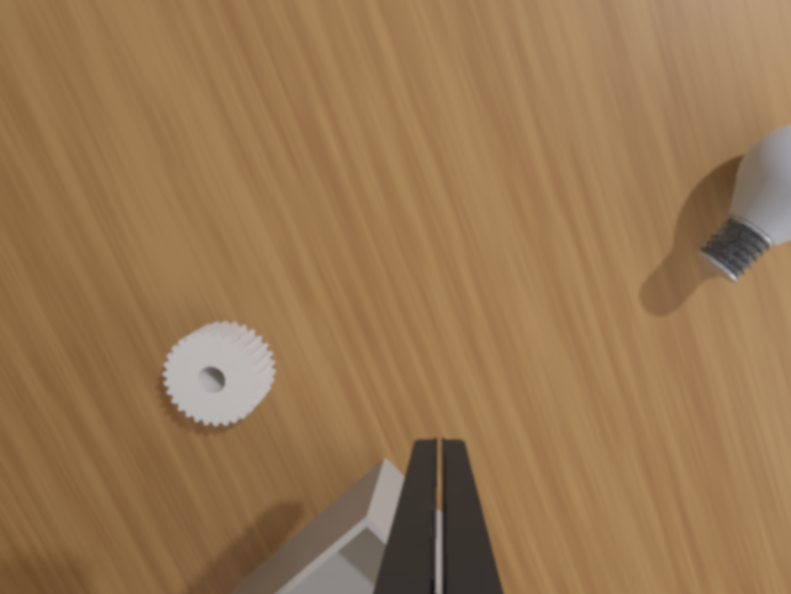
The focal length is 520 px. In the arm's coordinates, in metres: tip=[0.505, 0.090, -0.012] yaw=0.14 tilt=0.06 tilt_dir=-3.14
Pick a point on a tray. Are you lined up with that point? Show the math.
Tray: pixel (342, 572)
Going straight down, the gripper lands at: (453, 333)
Error right in the picture ≈ -0.046 m
Error up in the picture ≈ -0.108 m
Picture right, in the arm's axes = (cos(yaw), sin(yaw)) = (cos(0.14), sin(0.14)) = (0.990, 0.140)
Picture up, in the arm's axes = (-sin(yaw), cos(yaw)) = (-0.140, 0.990)
Move = error right × picture right + error up × picture up = -0.046 × (0.990, 0.140) + (-0.108) × (-0.140, 0.990) = (-0.030, -0.113) m
Goal = tip + move = (0.505, 0.090) + (-0.030, -0.113) = (0.475, -0.023) m
Distance to move = √((-0.030)² + (-0.113)²) = 0.117 m
Lined up (within 0.02 m)? 0.117 ≥ 0.02, so no
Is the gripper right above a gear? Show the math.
Gear: pixel (208, 383)
Going straight down, the gripper lands at: (453, 333)
Error right in the picture ≈ -0.095 m
Error up in the picture ≈ -0.019 m
Picture right, in the arm's axes = (cos(yaw), sin(yaw)) = (cos(0.14), sin(0.14)) = (0.990, 0.140)
Picture up, in the arm's axes = (-sin(yaw), cos(yaw)) = (-0.140, 0.990)
Move = error right × picture right + error up × picture up = -0.095 × (0.990, 0.140) + (-0.019) × (-0.140, 0.990) = (-0.091, -0.032) m
Goal = tip + move = (0.505, 0.090) + (-0.091, -0.032) = (0.414, 0.058) m
Distance to move = √((-0.091)² + (-0.032)²) = 0.096 m
Lined up (within 0.02 m)? 0.096 ≥ 0.02, so no
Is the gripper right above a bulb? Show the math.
Bulb: pixel (787, 194)
Going straight down, the gripper lands at: (453, 333)
Error right in the picture ≈ 0.102 m
Error up in the picture ≈ 0.057 m
Picture right, in the arm's axes = (cos(yaw), sin(yaw)) = (cos(0.14), sin(0.14)) = (0.990, 0.140)
Picture up, in the arm's axes = (-sin(yaw), cos(yaw)) = (-0.140, 0.990)
Move = error right × picture right + error up × picture up = 0.102 × (0.990, 0.140) + 0.057 × (-0.140, 0.990) = (0.093, 0.071) m
Goal = tip + move = (0.505, 0.090) + (0.093, 0.071) = (0.598, 0.161) m
Distance to move = √(0.093² + 0.071²) = 0.117 m
Lined up (within 0.02 m)? 0.117 ≥ 0.02, so no
